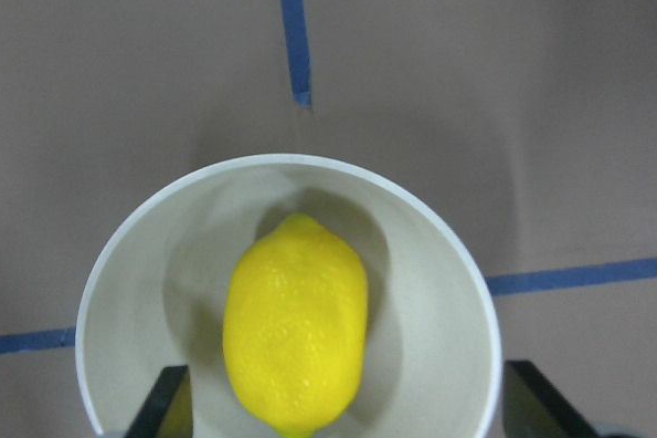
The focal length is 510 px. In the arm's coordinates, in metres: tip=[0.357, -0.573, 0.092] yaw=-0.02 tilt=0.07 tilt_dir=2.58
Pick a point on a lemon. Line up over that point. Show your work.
Lemon: at (295, 339)
Where the gripper would land: (342, 336)
Error right in the picture ≈ -0.018 m
Error up in the picture ≈ 0.000 m
Picture right, in the arm's axes = (cos(yaw), sin(yaw)) = (cos(-0.02), sin(-0.02)) = (1.000, -0.020)
Picture up, in the arm's axes = (-sin(yaw), cos(yaw)) = (0.020, 1.000)
Move = error right · picture right + error up · picture up = -0.018 · (1.000, -0.020) + 0.000 · (0.020, 1.000) = (-0.018, 0.000) m
Goal = tip + move = (0.357, -0.573) + (-0.018, 0.000) = (0.339, -0.573) m
Length of the move = √((-0.018)² + 0.000²) = 0.018 m
Already lined up (within 0.02 m)? 0.018 < 0.02, so yes
